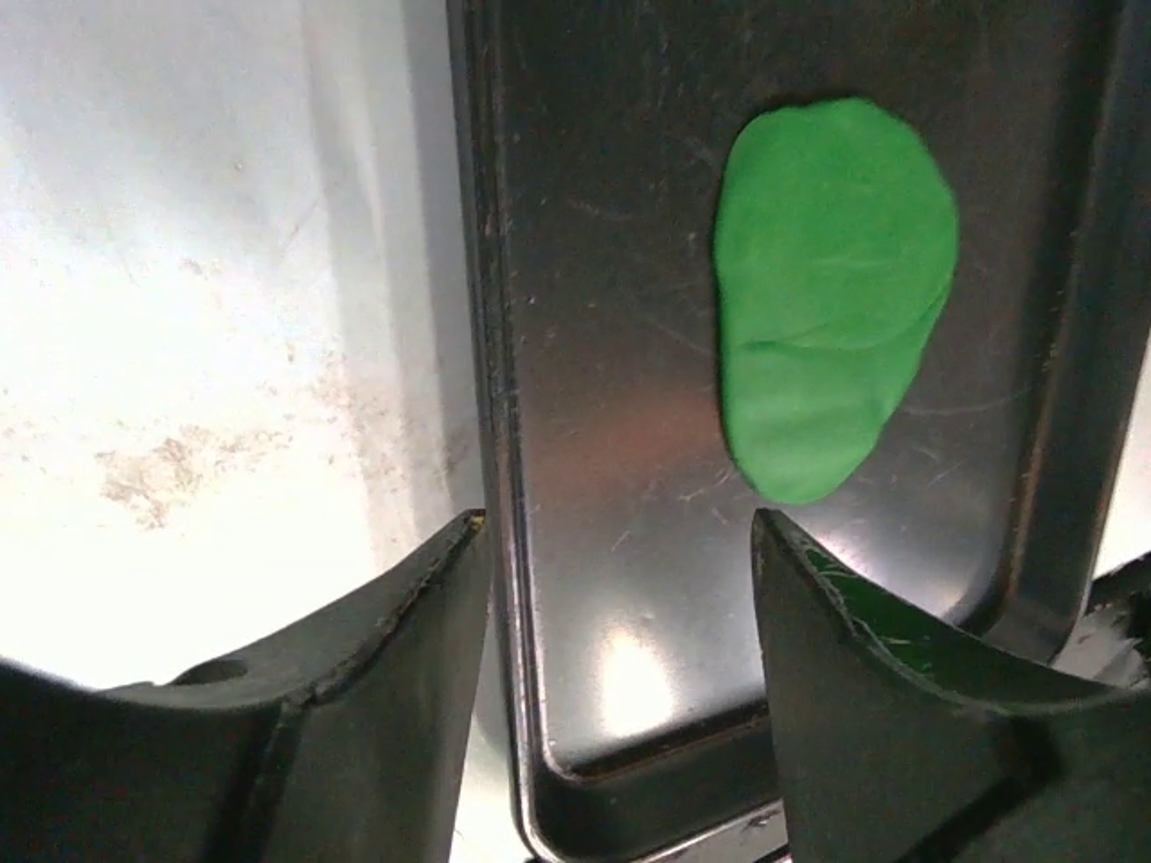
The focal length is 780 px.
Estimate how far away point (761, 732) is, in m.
0.28
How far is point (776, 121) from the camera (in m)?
0.21
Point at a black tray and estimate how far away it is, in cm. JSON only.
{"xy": [1045, 90], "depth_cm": 24.7}
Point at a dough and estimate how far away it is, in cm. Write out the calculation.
Position in the image: (838, 211)
Endpoints: (836, 101), (836, 488)
Size in the image = 488 - 101 = 387 px
Real size ≈ 12.0 cm
Depth = focal length · real size / size in the image = 780 · 12.0 / 387 = 24.2 cm
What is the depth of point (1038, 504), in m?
0.31
